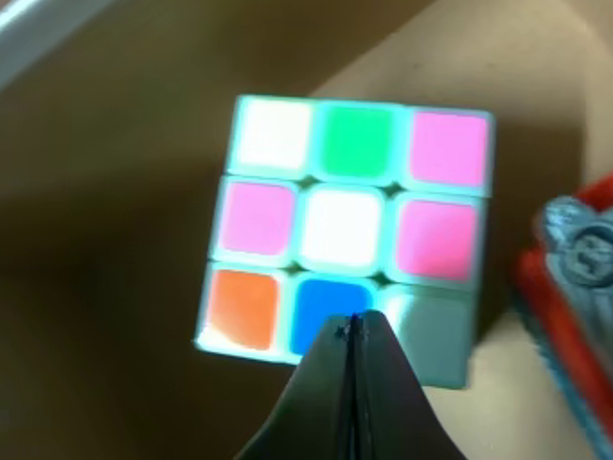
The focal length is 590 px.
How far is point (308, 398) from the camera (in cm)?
6.9
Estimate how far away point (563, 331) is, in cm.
11.7
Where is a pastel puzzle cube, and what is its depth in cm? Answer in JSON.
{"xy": [358, 176], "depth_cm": 12.2}
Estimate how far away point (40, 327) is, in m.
0.162
